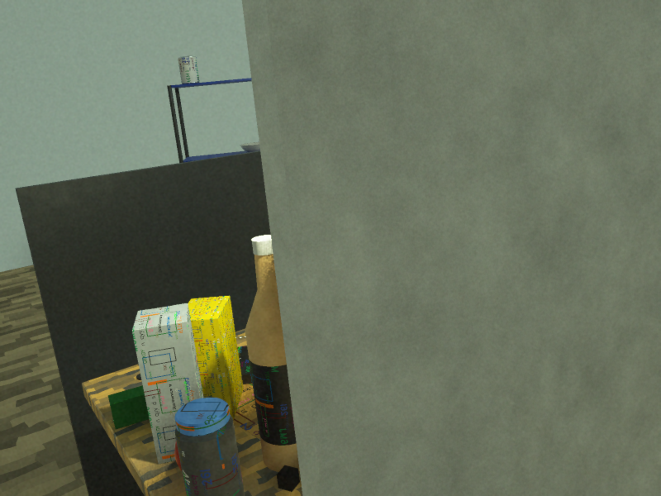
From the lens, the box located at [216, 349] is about 33.1 inches away.
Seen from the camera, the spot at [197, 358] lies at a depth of 32.8 inches.
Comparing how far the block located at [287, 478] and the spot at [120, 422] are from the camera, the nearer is the block located at [287, 478].
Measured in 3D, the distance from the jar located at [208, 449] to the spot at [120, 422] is 12.6 inches.
